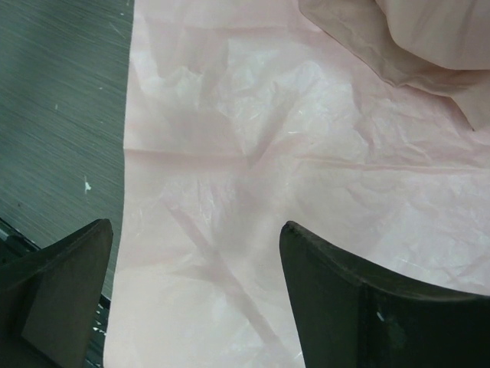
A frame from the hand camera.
| the pink paper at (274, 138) lateral offset relative to the gripper | 8 cm to the right |
| forward gap from fingertips along the tool axis to the pink paper | 18 cm |
